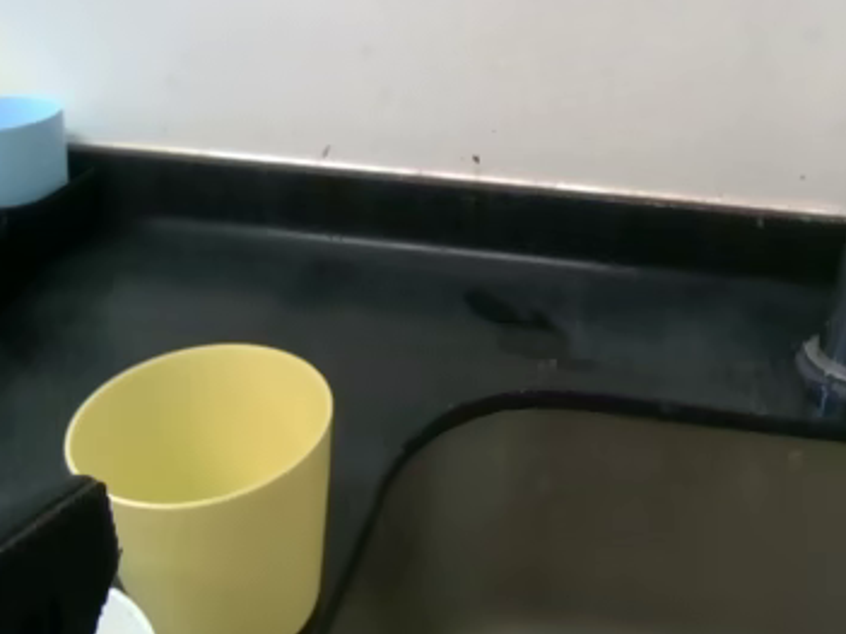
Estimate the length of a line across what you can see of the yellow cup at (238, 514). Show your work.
True size ≈ 10.0 cm
Edges: (165, 355), (293, 633)
Apparent size = sqrt((293 - 165)^2 + (633 - 355)^2) = 306 px
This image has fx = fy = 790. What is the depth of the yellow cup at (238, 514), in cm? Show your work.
Distance = focal length * true size / apparent size = 790 * 10.0 / 306 = 25.8 cm
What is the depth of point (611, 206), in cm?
49.7
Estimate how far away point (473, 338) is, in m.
0.436
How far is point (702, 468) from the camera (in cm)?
36.2
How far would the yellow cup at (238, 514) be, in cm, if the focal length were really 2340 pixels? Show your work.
Distance = focal length * true size / apparent size = 2340 * 10.0 / 306 = 76.5 cm
